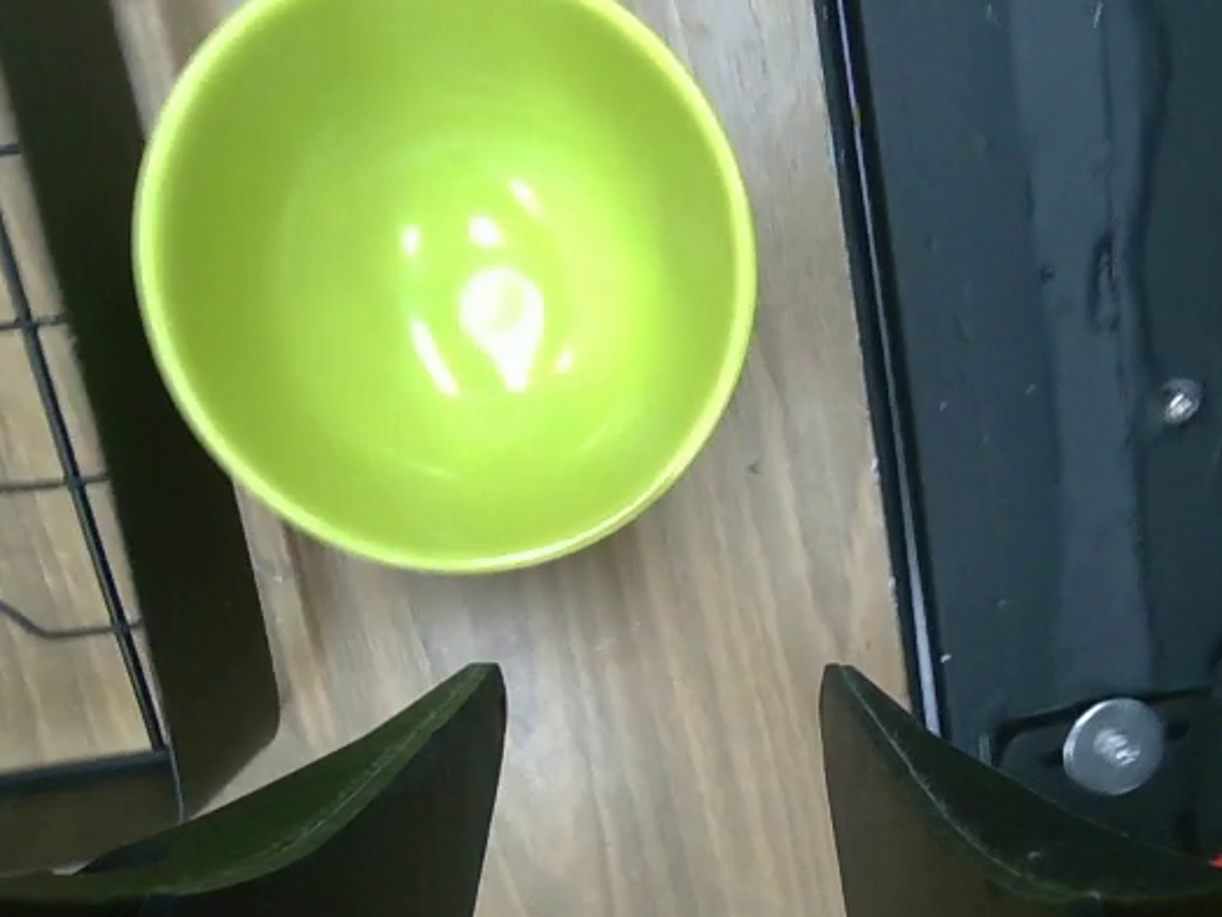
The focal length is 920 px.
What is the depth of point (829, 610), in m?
0.259
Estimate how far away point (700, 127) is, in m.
0.165
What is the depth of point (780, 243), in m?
0.238
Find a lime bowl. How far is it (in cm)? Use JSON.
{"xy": [446, 232], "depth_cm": 21.4}
